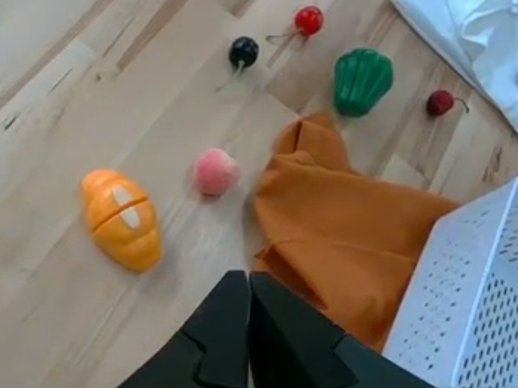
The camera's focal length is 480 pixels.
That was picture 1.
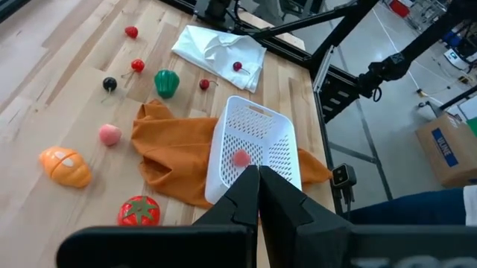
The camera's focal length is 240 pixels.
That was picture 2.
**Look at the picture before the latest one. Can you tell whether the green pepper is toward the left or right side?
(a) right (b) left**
(a) right

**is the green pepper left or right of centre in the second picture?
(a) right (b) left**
(b) left

